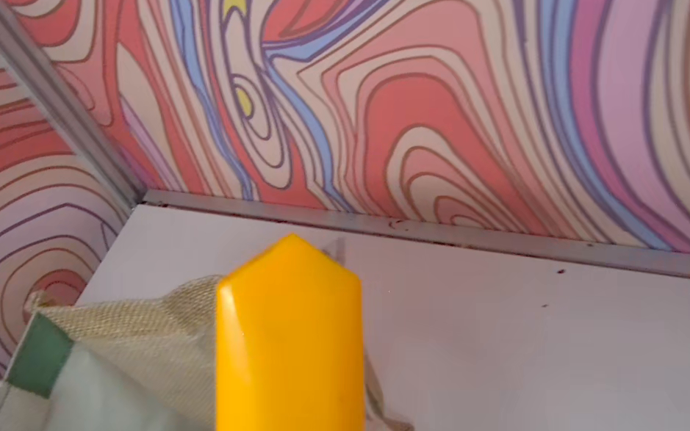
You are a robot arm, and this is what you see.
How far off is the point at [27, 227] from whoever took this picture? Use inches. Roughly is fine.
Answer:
Depth: 24 in.
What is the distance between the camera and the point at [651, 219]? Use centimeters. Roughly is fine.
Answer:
About 44 cm.
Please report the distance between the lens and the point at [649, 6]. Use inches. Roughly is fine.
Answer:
Maybe 13 in.
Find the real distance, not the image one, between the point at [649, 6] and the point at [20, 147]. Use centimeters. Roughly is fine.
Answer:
Somewhere around 64 cm.
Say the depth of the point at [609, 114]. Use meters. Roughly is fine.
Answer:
0.40 m from the camera.
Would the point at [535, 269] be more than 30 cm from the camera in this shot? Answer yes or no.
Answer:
yes
